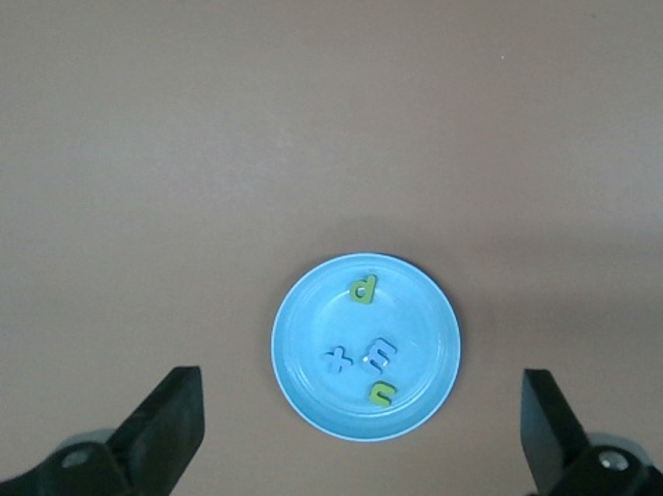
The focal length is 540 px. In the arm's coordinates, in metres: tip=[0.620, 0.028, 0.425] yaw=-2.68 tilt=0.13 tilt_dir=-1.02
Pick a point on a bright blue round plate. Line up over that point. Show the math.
Bright blue round plate: at (365, 341)
Spot straight below the gripper: (392, 269)
Error right in the image: about -0.030 m
Error up in the image: about -0.079 m
Image right, in the arm's axes = (cos(yaw), sin(yaw)) = (cos(-2.68), sin(-2.68)) = (-0.895, -0.445)
Image up, in the arm's axes = (-sin(yaw), cos(yaw)) = (0.445, -0.895)
Move = error right * image right + error up * image up = -0.030 * (-0.895, -0.445) + (-0.079) * (0.445, -0.895) = (-0.008, 0.084) m
Target = tip + move = (0.620, 0.028) + (-0.008, 0.084) = (0.612, 0.112) m
Length of the move = sqrt((-0.008)^2 + 0.084^2) = 0.084 m
Already lined up (within 0.02 m)? 0.084 >= 0.02, so no
